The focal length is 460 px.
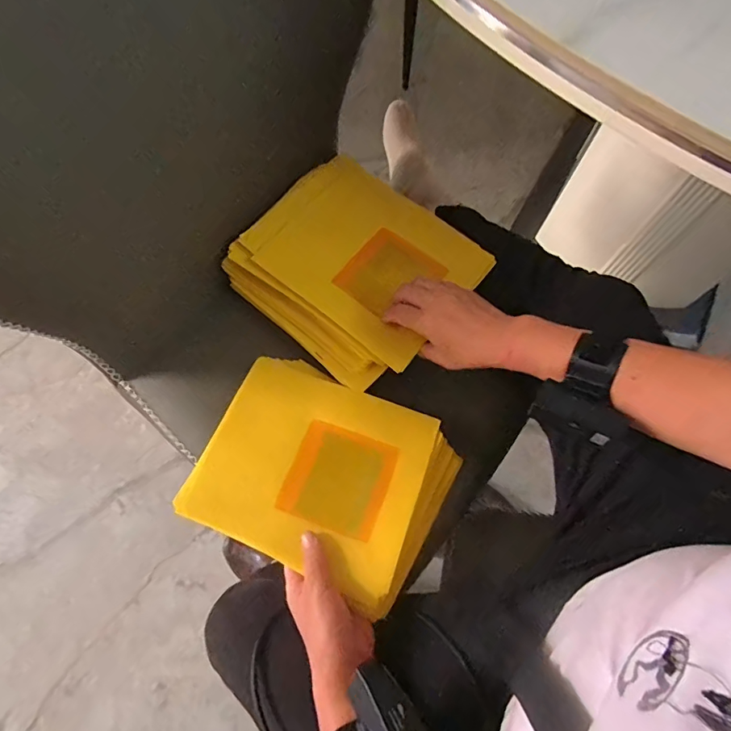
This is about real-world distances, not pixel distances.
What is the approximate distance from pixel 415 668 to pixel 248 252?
0.460 m

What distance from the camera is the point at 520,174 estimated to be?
4.238ft

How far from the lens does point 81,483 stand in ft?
3.038

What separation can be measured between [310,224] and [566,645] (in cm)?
48.6

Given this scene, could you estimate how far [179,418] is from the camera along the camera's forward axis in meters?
0.539

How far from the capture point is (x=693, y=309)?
1139 millimetres

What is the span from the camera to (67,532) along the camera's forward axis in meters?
0.907

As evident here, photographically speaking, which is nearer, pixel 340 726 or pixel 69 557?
pixel 340 726

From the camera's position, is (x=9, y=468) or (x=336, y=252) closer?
(x=336, y=252)

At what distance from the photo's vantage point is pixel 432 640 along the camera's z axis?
0.399m

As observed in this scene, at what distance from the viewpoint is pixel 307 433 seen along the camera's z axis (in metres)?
0.501

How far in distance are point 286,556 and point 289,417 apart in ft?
0.467

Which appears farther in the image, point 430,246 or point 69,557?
point 69,557

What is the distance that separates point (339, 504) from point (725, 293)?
1221mm

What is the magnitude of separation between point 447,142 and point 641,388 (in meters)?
1.189

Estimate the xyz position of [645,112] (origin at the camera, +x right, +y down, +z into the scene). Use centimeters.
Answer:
(20.8, -18.8, 33.8)

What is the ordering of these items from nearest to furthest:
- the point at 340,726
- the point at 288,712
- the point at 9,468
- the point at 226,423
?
1. the point at 340,726
2. the point at 288,712
3. the point at 226,423
4. the point at 9,468

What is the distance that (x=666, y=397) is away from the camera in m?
0.345

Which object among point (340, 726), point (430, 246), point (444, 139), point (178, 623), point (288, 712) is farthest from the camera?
point (444, 139)

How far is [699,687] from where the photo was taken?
198mm

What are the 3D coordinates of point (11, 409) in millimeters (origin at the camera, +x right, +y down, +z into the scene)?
(-781, 97, 1006)

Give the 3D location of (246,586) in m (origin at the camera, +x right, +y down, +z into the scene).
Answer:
(-0.128, 0.238, 0.491)

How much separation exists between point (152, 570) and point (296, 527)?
2.041 feet
